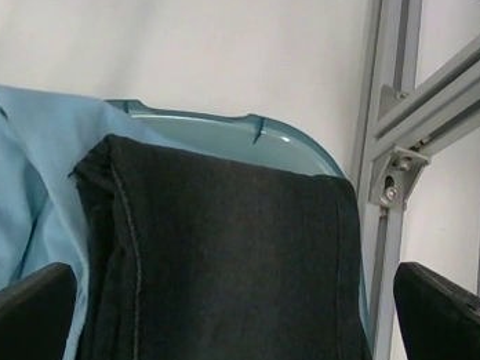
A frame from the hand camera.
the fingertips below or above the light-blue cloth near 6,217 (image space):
below
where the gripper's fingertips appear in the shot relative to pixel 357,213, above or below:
below
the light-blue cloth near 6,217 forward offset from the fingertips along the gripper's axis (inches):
4.2
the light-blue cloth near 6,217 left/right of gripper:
left
